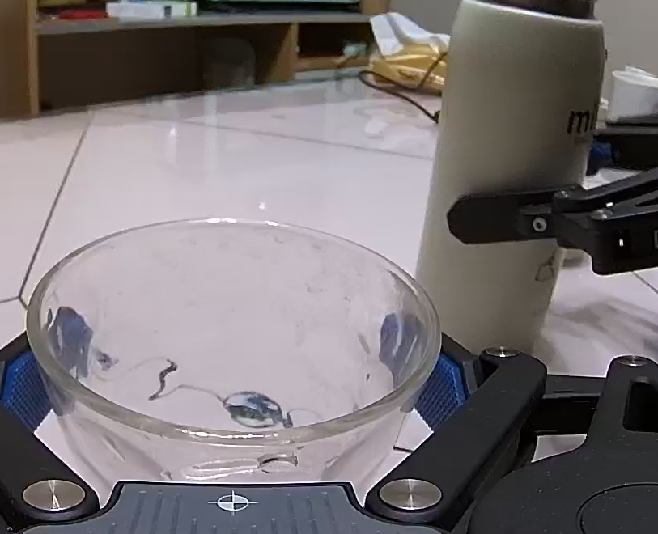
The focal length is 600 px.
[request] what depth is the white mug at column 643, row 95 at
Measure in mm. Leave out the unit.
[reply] 563
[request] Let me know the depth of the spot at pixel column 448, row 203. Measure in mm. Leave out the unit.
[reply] 241
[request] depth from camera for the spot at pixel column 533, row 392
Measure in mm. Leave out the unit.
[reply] 91
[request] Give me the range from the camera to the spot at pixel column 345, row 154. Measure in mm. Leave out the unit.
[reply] 526
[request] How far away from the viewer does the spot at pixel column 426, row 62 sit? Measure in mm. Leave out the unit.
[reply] 771
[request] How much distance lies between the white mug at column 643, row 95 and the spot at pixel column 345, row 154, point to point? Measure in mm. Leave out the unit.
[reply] 336
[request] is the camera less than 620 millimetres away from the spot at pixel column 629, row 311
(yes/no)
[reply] yes
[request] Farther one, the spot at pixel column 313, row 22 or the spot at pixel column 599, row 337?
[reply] spot at pixel column 313, row 22
